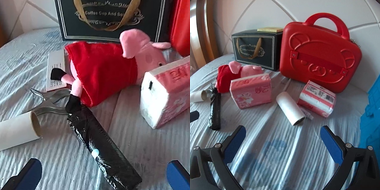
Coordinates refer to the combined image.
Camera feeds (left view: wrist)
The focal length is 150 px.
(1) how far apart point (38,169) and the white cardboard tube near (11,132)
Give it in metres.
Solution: 0.137 metres
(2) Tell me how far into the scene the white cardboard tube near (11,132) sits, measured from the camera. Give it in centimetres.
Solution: 20.2 centimetres
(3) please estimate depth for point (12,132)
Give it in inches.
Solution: 8.0 inches
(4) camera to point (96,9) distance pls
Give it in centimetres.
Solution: 35.0 centimetres
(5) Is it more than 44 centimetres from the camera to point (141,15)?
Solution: no
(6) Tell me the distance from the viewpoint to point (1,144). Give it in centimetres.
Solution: 20.2 centimetres
